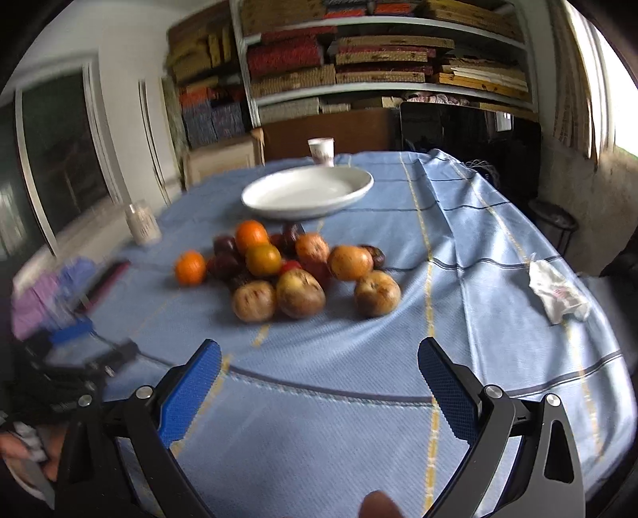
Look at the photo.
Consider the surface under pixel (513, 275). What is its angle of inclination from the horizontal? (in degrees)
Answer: 0
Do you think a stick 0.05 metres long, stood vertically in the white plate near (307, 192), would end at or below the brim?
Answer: no
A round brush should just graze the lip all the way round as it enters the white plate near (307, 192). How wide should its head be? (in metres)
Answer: 0.25
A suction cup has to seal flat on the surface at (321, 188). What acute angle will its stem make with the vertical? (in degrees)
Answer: 3
